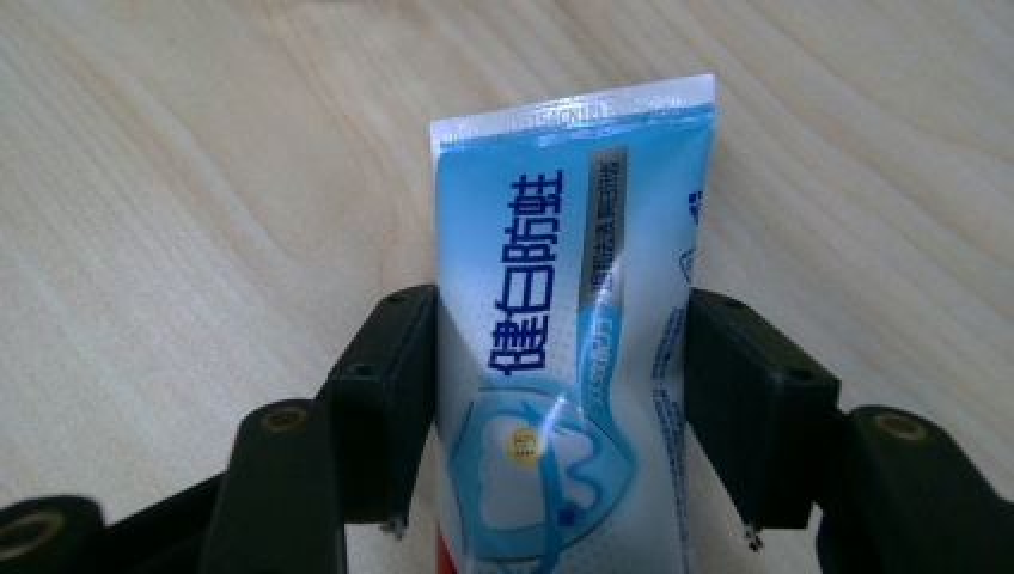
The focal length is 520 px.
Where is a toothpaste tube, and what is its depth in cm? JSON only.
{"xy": [570, 347], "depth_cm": 8.0}
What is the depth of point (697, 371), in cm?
8.5
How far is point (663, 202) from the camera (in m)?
0.084
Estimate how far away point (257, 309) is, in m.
0.112
